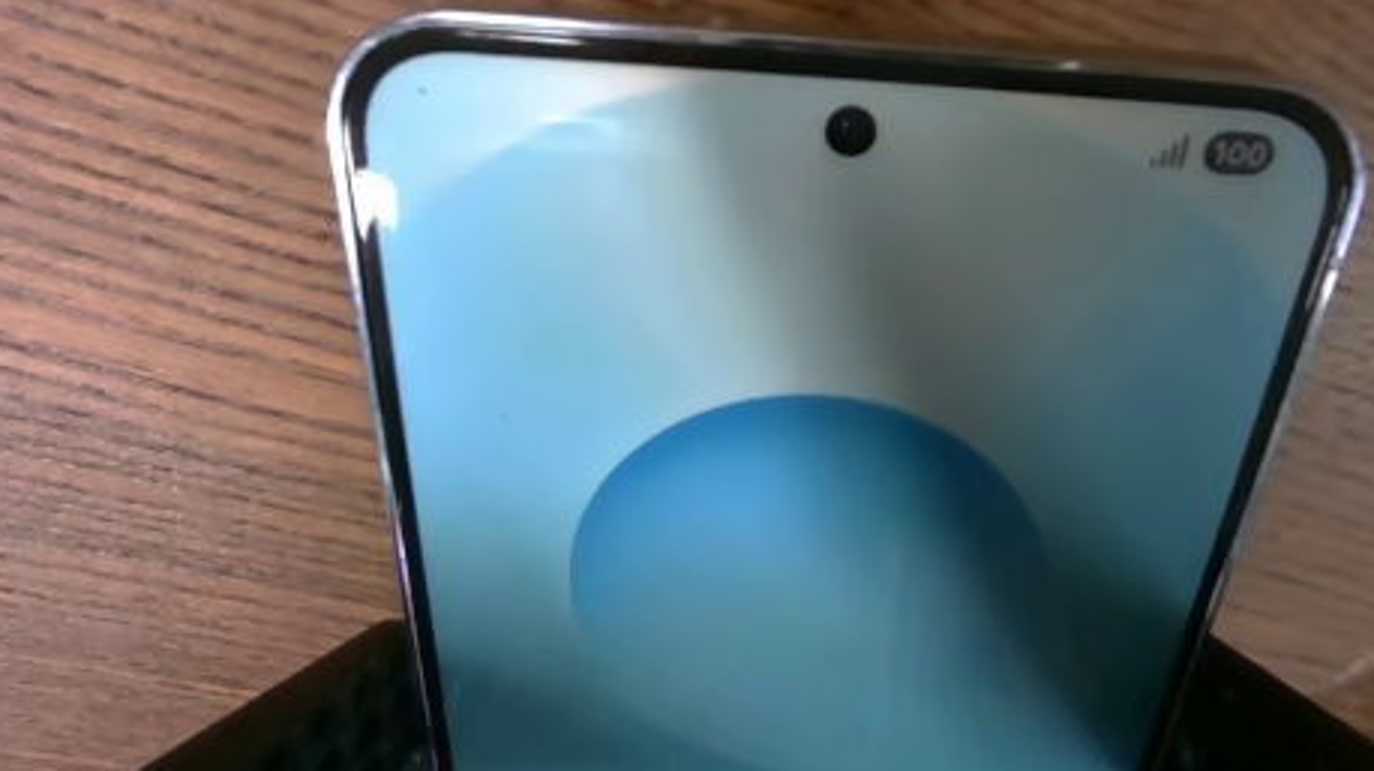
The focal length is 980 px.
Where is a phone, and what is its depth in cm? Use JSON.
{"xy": [847, 391], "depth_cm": 7.3}
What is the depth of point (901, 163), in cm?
6.6
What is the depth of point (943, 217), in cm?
6.8
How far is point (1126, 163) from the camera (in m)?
0.066
